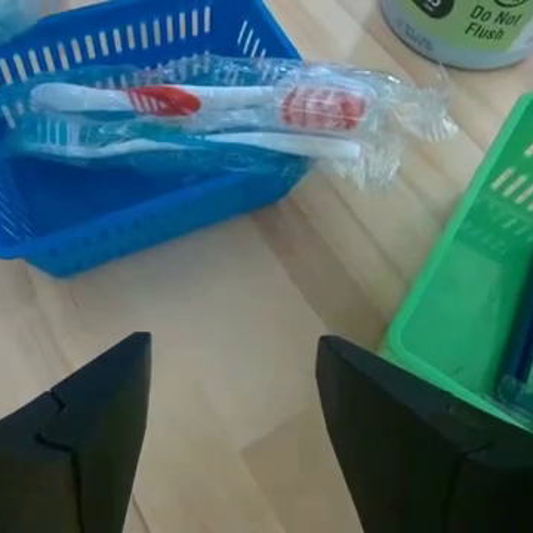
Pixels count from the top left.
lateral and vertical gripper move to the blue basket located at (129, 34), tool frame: left: 4.6 centimeters and up: 8.1 centimeters
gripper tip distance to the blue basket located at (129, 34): 19.4 centimeters
